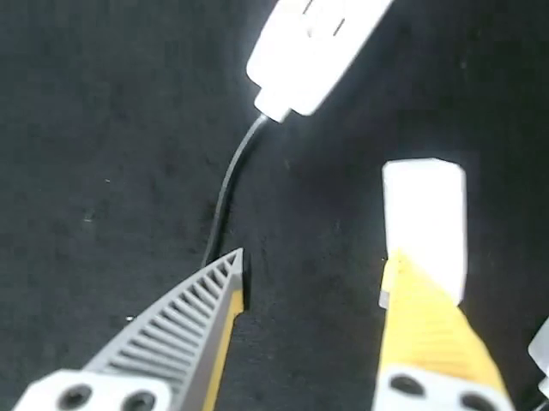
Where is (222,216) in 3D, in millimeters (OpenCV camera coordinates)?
(-18, 7, 169)

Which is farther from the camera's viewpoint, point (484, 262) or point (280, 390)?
point (280, 390)

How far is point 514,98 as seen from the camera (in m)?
0.14

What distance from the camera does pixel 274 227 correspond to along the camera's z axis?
0.549 feet

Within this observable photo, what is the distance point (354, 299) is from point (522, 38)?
0.12 meters

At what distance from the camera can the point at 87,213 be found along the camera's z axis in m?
0.18

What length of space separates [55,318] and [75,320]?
0.01 m

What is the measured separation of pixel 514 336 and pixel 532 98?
9.6cm

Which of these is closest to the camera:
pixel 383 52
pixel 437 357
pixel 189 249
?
pixel 437 357

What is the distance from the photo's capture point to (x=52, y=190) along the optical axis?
18.0 centimetres

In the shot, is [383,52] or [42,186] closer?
[383,52]

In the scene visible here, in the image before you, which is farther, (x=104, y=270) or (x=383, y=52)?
(x=104, y=270)

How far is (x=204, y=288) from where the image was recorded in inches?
4.37

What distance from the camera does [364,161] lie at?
156mm

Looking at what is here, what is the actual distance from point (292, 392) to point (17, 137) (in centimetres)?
17.2

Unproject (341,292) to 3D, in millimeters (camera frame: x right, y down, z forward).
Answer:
(33, 40, 169)

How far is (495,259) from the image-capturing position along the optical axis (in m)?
0.16

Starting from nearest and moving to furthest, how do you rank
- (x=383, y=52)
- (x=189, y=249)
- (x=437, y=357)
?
(x=437, y=357) < (x=383, y=52) < (x=189, y=249)

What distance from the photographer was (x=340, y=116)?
0.15 metres

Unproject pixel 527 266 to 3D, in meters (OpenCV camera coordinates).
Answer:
(0.104, 0.026, 0.155)

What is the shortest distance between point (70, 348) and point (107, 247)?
5.9 cm

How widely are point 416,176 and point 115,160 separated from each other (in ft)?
0.41

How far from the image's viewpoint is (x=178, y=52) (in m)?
0.16
